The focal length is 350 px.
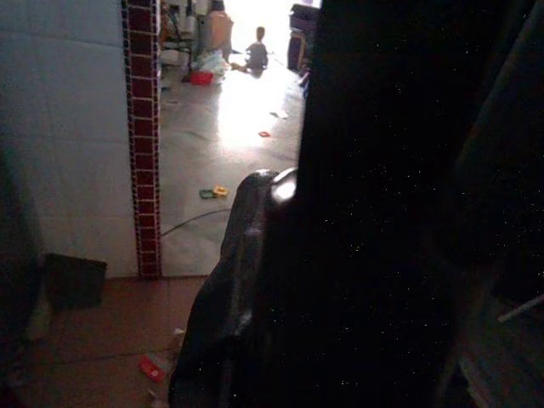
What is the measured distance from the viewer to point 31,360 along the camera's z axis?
87.8 cm

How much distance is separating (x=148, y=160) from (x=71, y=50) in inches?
11.48

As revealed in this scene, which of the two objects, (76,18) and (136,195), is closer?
(76,18)

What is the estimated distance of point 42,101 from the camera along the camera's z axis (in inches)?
30.99

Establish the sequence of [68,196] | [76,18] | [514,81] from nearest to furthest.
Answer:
[514,81]
[76,18]
[68,196]

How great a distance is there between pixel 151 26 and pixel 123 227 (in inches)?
21.98

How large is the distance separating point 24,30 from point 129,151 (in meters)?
0.32

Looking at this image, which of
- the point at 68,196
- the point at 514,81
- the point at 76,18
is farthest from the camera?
the point at 68,196

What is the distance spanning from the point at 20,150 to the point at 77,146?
0.425 ft

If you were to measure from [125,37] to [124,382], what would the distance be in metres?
0.82

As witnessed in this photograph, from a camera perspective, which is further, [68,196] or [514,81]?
[68,196]

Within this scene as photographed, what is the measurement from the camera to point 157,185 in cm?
96.3

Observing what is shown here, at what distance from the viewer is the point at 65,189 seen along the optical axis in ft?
3.01

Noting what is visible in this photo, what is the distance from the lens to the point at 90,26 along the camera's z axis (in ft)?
2.36

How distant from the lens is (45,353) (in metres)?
0.90

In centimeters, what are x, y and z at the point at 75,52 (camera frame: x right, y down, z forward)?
(-42.6, -32.3, 74.2)

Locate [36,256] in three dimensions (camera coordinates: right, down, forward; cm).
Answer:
(-66.8, 15.0, 97.6)

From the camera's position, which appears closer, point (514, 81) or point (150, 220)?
point (514, 81)

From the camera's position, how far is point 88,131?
844 millimetres

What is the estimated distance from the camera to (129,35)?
2.431 feet

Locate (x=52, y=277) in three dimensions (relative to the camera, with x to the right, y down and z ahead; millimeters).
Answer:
(-639, 215, 998)

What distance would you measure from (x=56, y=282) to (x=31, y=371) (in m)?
0.23

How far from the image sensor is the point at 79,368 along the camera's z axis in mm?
883
